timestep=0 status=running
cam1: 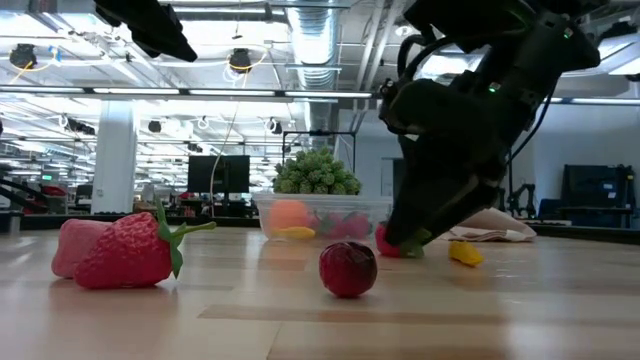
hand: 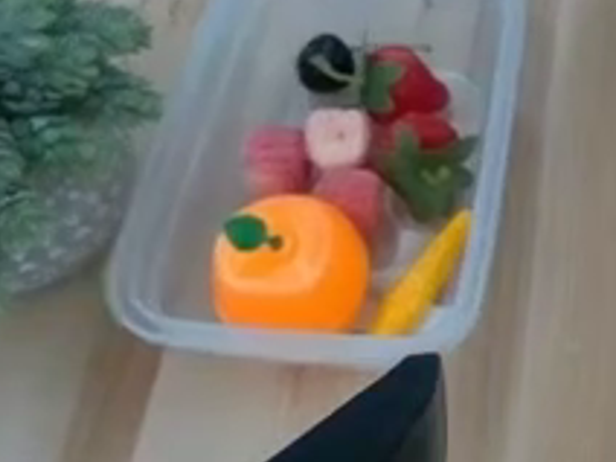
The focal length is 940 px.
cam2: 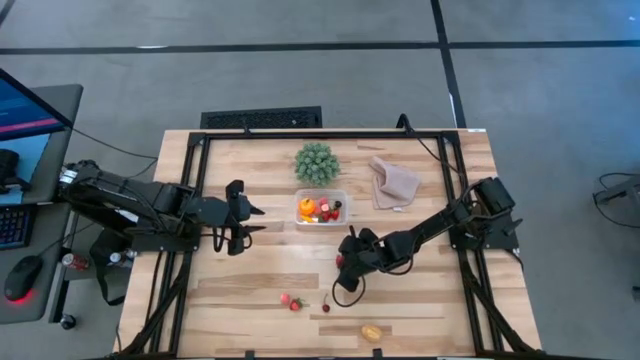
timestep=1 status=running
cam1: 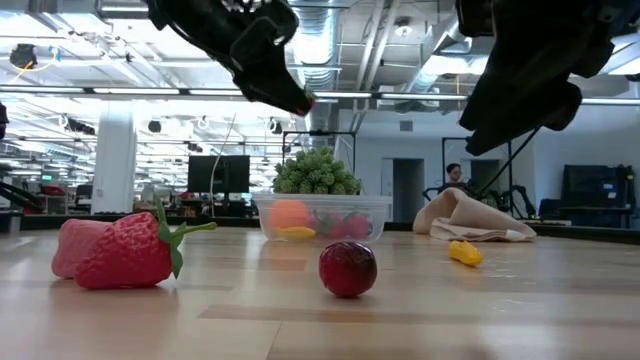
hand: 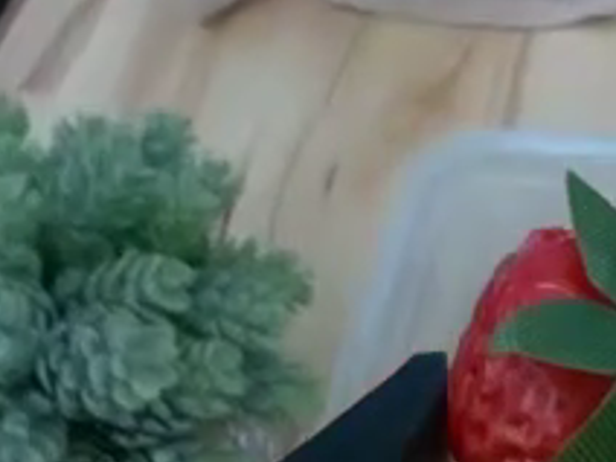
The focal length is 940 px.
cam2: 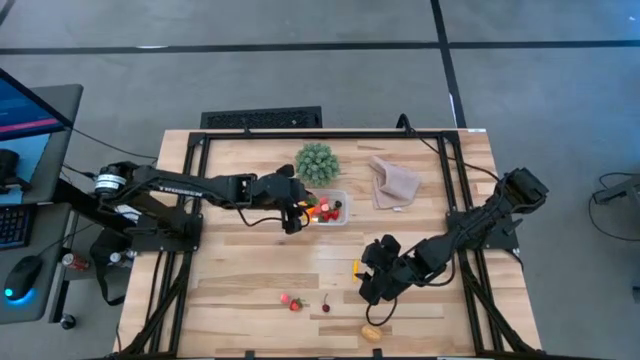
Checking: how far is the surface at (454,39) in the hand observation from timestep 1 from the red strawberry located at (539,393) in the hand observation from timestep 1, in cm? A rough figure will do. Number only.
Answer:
30
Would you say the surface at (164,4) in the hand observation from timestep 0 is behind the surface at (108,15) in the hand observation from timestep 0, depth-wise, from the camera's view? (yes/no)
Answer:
Yes.
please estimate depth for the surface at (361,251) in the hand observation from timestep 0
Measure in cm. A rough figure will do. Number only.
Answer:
33
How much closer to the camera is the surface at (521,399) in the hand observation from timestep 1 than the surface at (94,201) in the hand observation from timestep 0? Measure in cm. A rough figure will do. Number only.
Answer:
27
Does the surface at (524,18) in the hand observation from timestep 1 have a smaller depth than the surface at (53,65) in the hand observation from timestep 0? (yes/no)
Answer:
No.
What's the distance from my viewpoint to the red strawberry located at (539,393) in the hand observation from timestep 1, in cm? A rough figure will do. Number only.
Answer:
9
